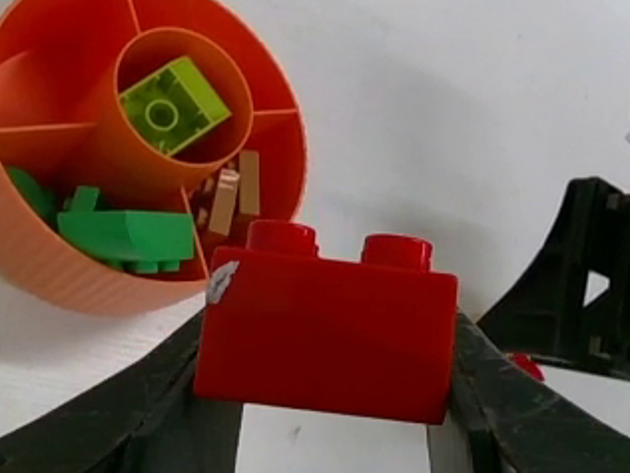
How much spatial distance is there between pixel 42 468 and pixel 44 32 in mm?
339

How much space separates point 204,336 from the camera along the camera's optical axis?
106 millimetres

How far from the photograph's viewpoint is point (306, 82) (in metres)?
0.520

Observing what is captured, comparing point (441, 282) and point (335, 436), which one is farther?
point (335, 436)

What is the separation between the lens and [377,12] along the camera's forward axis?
580 mm

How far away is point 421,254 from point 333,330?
0.020 meters

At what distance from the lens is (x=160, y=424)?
87 mm

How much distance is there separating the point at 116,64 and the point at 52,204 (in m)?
0.075

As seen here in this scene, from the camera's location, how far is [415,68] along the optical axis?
58.6cm

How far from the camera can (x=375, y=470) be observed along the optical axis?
464mm

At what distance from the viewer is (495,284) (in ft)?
1.866

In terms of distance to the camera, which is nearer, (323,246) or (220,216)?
(220,216)

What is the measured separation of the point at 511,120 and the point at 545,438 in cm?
58.4

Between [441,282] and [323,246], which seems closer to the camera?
[441,282]

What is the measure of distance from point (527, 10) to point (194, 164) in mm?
489

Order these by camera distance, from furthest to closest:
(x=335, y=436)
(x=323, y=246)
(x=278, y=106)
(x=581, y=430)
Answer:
(x=323, y=246)
(x=335, y=436)
(x=278, y=106)
(x=581, y=430)

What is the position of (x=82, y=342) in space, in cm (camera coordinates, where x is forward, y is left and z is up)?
(39.0, 11.4, -5.2)

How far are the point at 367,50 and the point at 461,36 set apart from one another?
10.9 centimetres

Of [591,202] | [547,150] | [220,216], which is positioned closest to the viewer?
[220,216]

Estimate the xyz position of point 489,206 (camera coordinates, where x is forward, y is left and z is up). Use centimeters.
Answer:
(58.9, -13.4, 2.3)

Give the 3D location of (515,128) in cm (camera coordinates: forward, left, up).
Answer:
(63.5, -16.6, 8.9)

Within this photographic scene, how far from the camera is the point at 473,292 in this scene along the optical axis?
21.74 inches

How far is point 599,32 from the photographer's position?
761 mm
